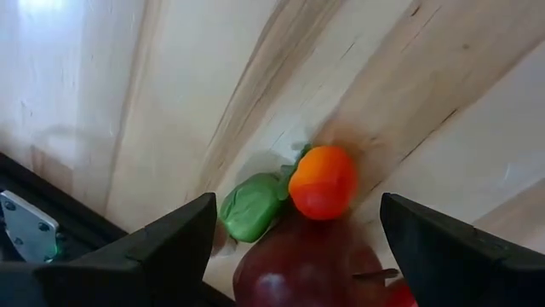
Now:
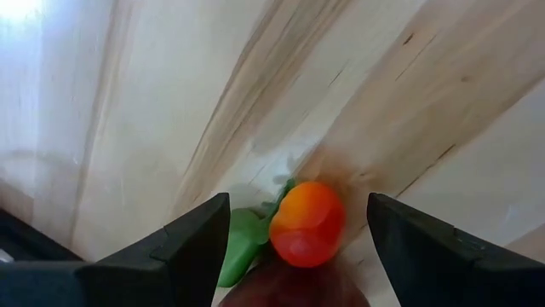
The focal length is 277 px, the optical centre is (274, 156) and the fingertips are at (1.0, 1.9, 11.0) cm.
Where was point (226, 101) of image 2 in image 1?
[249, 73]
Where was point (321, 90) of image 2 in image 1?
[335, 62]
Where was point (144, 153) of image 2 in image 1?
[173, 125]
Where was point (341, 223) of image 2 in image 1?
[352, 182]
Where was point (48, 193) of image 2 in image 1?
[85, 165]
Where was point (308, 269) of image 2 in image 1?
[323, 221]
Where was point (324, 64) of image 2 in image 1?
[339, 36]
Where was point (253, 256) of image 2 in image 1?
[275, 210]
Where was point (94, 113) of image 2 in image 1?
[128, 89]
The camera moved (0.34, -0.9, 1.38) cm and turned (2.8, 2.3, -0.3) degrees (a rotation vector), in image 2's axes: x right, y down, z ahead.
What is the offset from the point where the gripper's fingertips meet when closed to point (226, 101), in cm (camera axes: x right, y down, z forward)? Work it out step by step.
Match in image 1: (249, 73)
Lens distortion: small
With the camera's turn undone = (249, 73) rotated by (-2.8, -2.3, 0.3) degrees = (239, 87)
Shift in y = 87 - 101 = -14 px
Pixels from centre = 87 - 156 = -69 px
Depth = (focal length * move down - pixels from centre * move ahead) / shift = (277 * (-0.9) - (-69) * 1.38) / (-14) = (-249.3 - (-95.22)) / (-14) = -154.08 / (-14) = 11.0 cm
Right of the camera = (x - centre x) * depth / focal length = (226 - 274) * 11.0 / 277 = -1.9 cm
Down from the camera = (y - centre y) * depth / focal length = (101 - 156) * 11.0 / 277 = -2.2 cm
From the fingertips = (right, down, depth) - fingertips = (-1.9, -2.2, 11.0) - (1.0, 1.9, 11.0) = (-2.9, -4.1, 0.0) cm
Would the fingertips close on that exact spot? no
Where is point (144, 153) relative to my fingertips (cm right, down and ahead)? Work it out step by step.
Match in image 1: (173, 125)
Lens distortion: small
With the camera's turn undone = (173, 125) rotated by (-2.8, -2.3, 0.3) degrees = (161, 138)
Shift in x = 161 - 144 = 17 px
Pixels from centre = 161 - 274 = -113 px
Depth = (focal length * move right - pixels from centre * move ahead) / shift = (277 * 0.34 - (-113) * 1.38) / 17 = (94.18 - (-155.94)) / 17 = 250.12 / 17 = 14.7 cm
Right of the camera = (x - centre x) * depth / focal length = (144 - 274) * 14.7 / 277 = -6.9 cm
Down from the camera = (y - centre y) * depth / focal length = (153 - 156) * 14.7 / 277 = -0.2 cm
From the fingertips = (right, down, depth) - fingertips = (-6.9, -0.2, 14.7) - (1.0, 1.9, 11.0) = (-7.9, -2.1, 3.7) cm
Would the fingertips close on that exact spot? no
